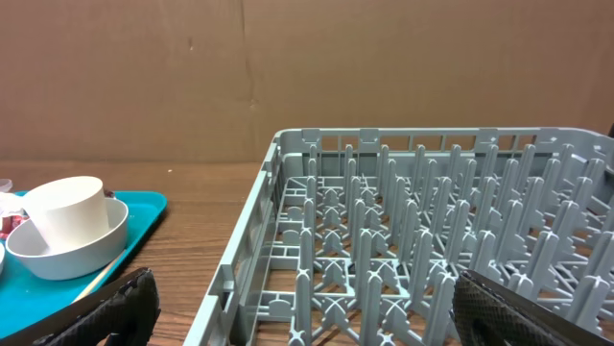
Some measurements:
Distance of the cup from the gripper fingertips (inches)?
13.5 in.
